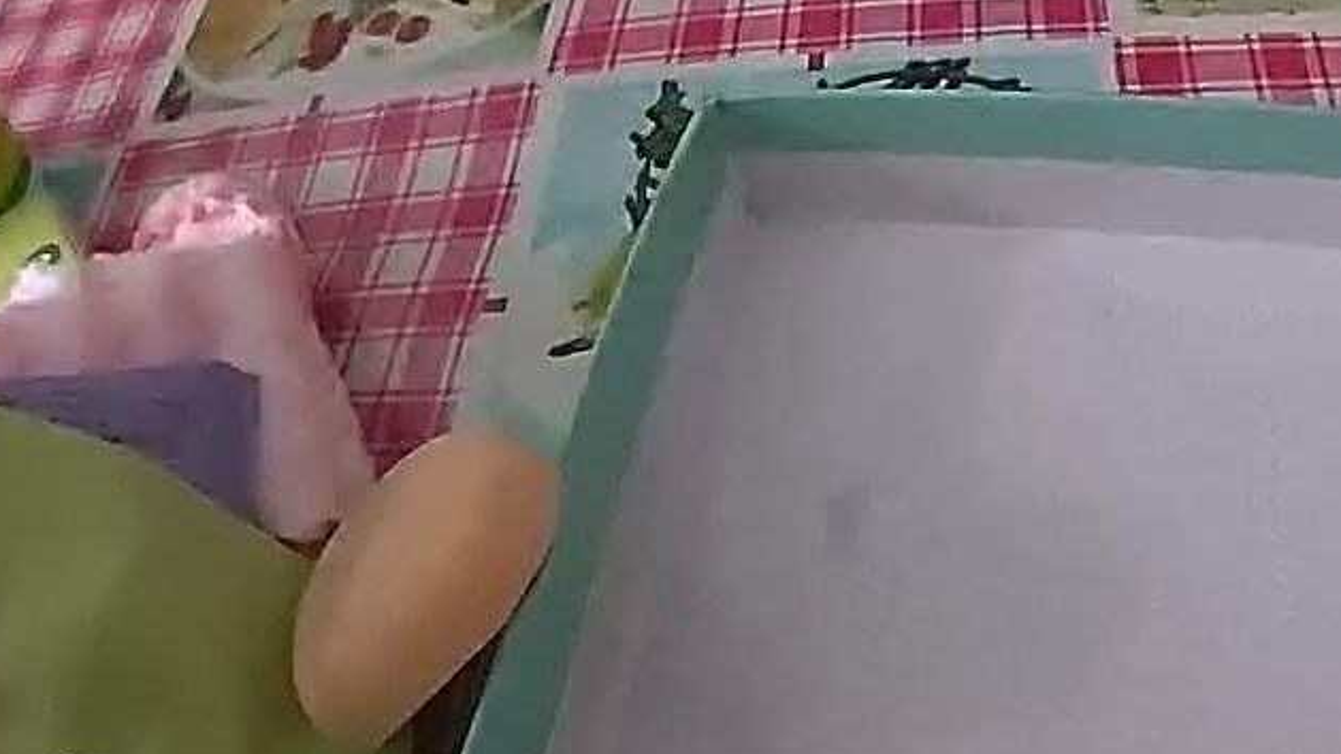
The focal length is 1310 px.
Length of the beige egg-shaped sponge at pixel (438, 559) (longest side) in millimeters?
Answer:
49
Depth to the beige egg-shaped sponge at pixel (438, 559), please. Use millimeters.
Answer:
171
